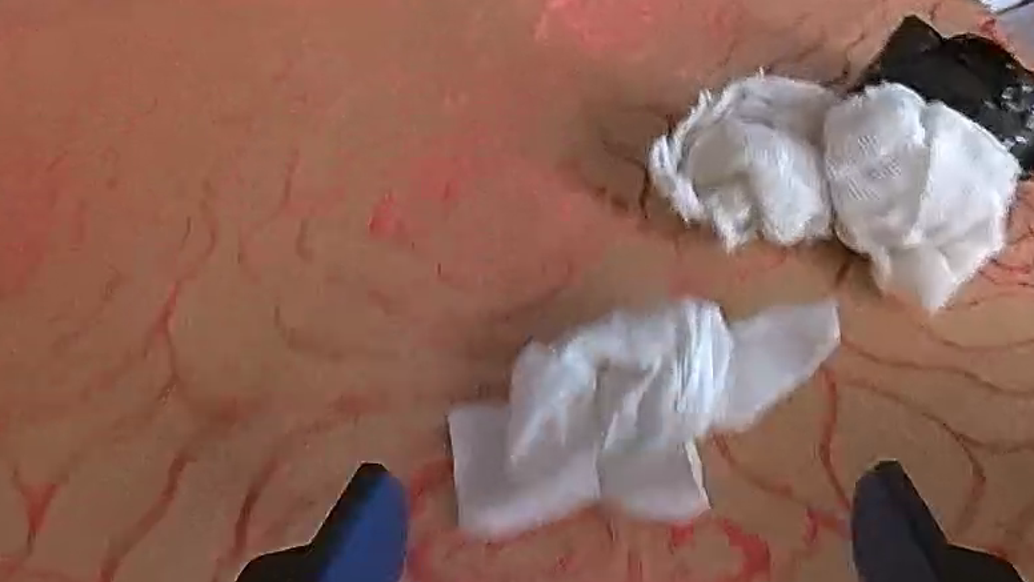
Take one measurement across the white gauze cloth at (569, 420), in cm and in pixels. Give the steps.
True size ≈ 7.0 cm
Opposite edges: (450, 430), (774, 404)
Size in pixels = √((774 − 450)² + (430 − 404)²) = 325 px
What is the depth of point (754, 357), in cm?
18.0
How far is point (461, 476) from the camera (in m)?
0.157
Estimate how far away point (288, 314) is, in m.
0.178
